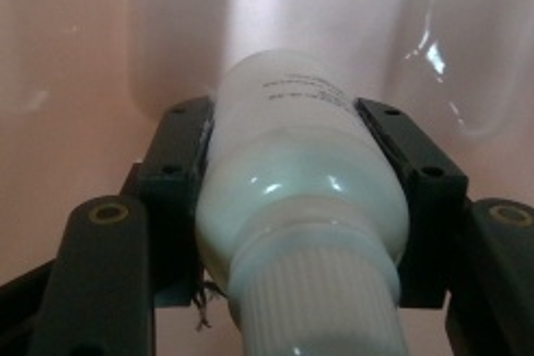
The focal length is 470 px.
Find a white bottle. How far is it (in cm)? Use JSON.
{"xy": [302, 205], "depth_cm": 6.5}
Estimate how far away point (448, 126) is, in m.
0.180
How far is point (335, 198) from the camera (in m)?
0.067
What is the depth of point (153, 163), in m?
0.079
